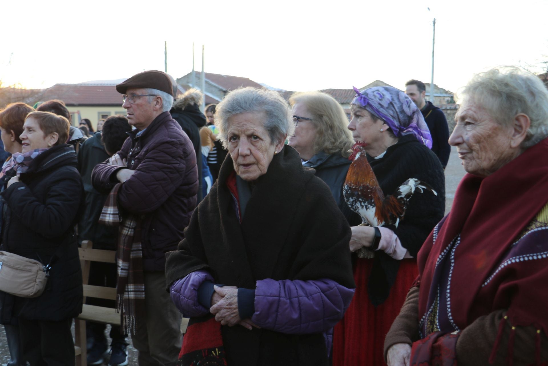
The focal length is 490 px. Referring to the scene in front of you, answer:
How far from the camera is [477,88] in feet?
6.07

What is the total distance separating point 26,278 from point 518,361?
9.83 ft

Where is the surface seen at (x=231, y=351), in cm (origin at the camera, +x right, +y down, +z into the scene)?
(-19, 73, 210)

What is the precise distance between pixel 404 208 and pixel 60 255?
241cm

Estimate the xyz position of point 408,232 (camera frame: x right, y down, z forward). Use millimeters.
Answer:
(716, 264, 2592)

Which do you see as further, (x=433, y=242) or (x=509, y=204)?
(x=433, y=242)

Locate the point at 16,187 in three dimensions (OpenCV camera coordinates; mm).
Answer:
(-1790, 31, 3375)

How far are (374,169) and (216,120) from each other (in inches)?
39.3

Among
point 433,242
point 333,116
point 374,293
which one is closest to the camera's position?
point 433,242

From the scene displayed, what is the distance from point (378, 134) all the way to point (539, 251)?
139 centimetres

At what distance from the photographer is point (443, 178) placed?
110 inches

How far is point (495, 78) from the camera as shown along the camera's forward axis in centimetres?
181

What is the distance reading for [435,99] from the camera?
1650 inches

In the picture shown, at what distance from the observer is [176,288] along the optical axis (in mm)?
2205

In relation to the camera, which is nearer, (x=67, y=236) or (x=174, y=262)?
(x=174, y=262)

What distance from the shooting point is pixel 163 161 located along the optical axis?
3377 mm

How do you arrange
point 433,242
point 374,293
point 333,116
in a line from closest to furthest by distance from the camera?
point 433,242
point 374,293
point 333,116

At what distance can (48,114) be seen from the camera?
12.0 ft

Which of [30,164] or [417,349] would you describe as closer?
[417,349]

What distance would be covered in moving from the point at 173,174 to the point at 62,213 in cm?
80

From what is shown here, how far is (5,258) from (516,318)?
10.5 ft

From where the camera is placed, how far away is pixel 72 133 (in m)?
4.76

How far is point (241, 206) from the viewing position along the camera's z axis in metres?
2.23
